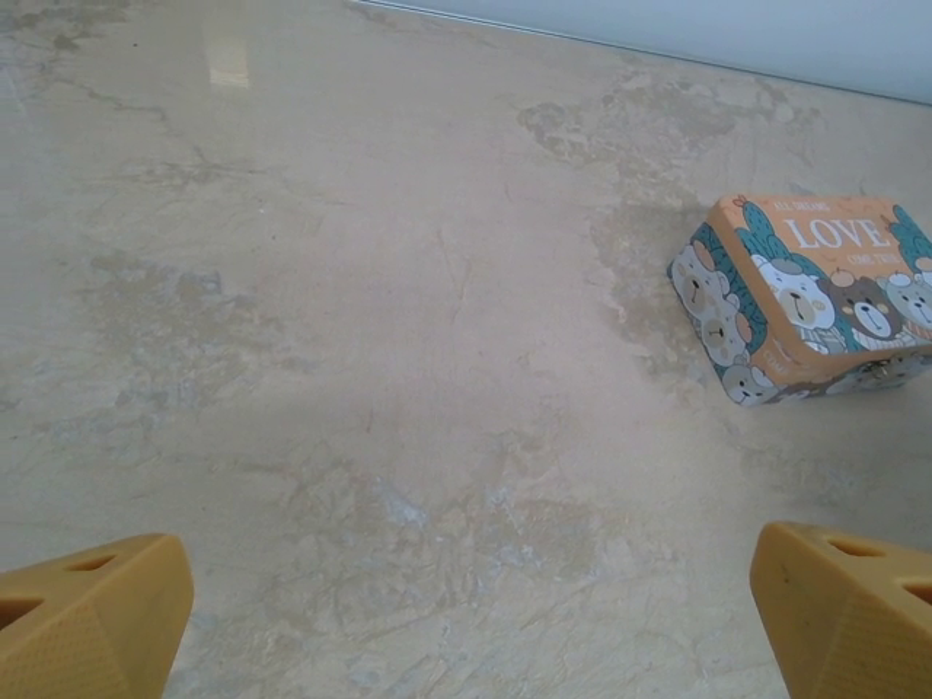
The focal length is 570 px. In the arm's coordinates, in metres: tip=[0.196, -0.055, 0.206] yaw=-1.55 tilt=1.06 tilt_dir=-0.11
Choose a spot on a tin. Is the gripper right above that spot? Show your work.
Tin: at (806, 299)
Spot straight below the gripper: (361, 660)
Offset right in the picture ≈ 0.244 m
Offset up in the picture ≈ 0.193 m
Picture right, in the arm's axes = (cos(yaw), sin(yaw)) = (cos(-1.55), sin(-1.55)) = (0.021, -1.000)
Picture up, in the arm's axes = (-sin(yaw), cos(yaw)) = (1.000, 0.021)
Move = offset right * picture right + offset up * picture up = 0.244 * (0.021, -1.000) + 0.193 * (1.000, 0.021) = (0.198, -0.240) m
Target = tip + move = (0.196, -0.055) + (0.198, -0.240) = (0.394, -0.295) m
Distance to move = sqrt(0.198^2 + (-0.240)^2) = 0.311 m
Lined up (within 0.02 m)? 0.311 >= 0.02, so no
